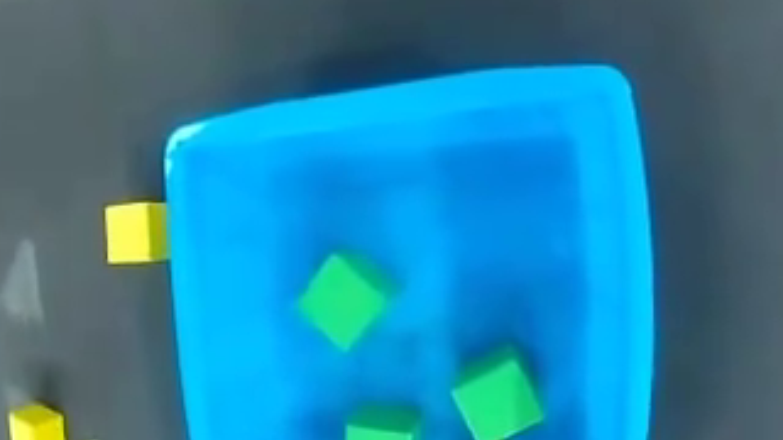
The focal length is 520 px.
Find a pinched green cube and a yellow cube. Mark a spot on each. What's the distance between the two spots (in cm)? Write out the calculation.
Pinched green cube: pixel (351, 289), depth ≈ 20.9 cm
Yellow cube: pixel (133, 226), depth ≈ 25.5 cm
Offset in the image plane ≈ 11.3 cm
Depth offset = 25.5 − 20.9 = 4.6 cm
Straight-line distance = √(offset in the image plane² + depth offset²) = √(11.3² + 4.6²) = 12.2 cm
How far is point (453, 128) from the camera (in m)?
0.18
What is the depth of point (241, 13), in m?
0.26
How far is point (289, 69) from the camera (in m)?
0.25
